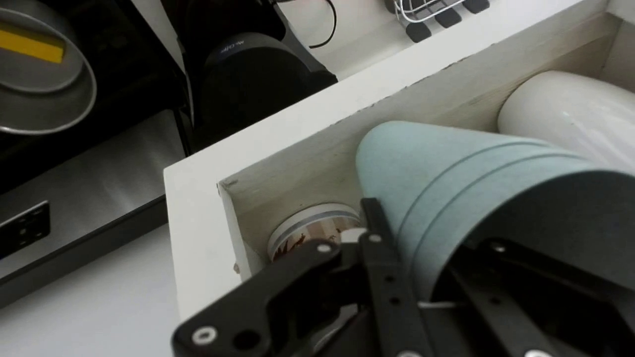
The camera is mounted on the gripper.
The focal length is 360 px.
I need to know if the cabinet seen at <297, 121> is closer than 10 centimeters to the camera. No
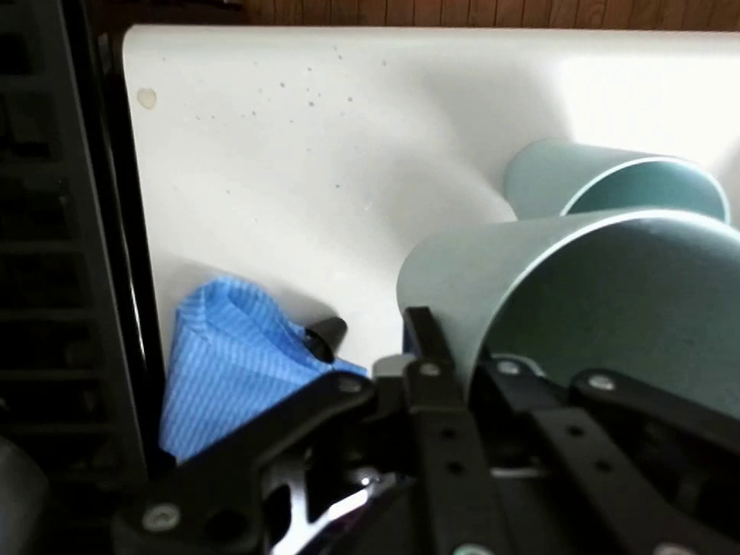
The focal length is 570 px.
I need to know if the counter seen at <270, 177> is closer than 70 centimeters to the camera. Yes
